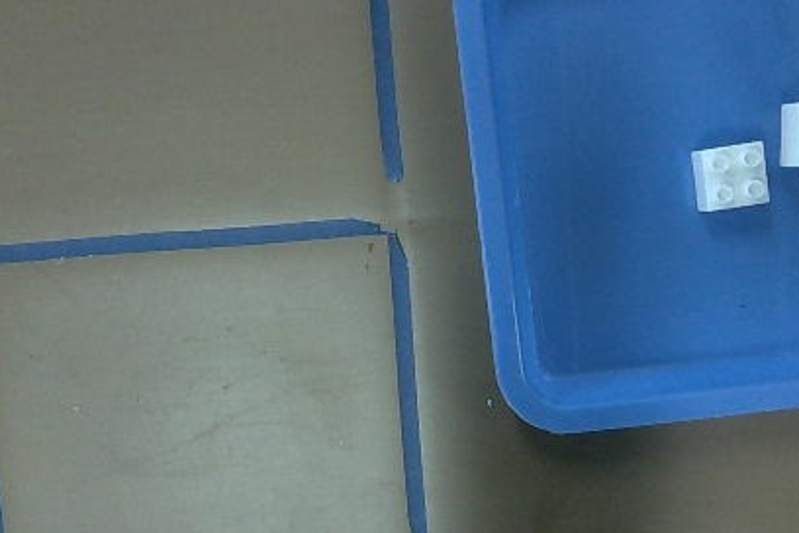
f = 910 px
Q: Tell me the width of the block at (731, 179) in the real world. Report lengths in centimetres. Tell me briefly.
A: To fit around the block at (731, 179), the fingers should spread 3.6 centimetres.
